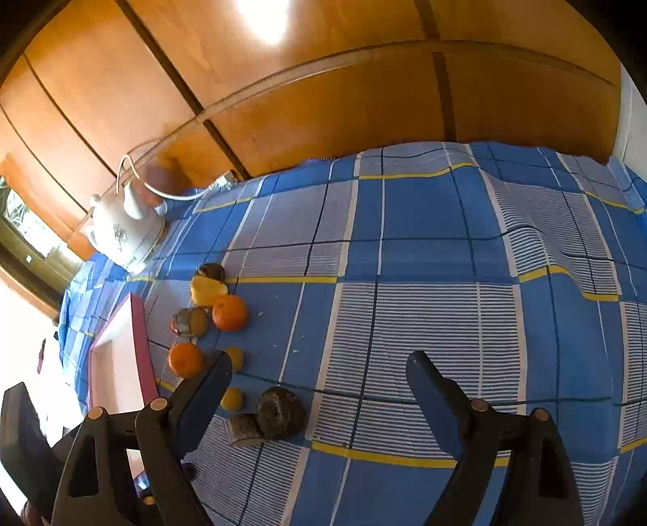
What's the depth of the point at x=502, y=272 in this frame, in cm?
18.1 cm
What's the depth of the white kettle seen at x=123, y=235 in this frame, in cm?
37.2 cm
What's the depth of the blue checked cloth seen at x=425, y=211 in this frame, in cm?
24.7 cm
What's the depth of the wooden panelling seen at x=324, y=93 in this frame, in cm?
28.6 cm
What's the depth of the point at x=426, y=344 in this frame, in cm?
18.2 cm
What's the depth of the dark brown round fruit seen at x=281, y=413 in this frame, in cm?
17.2 cm
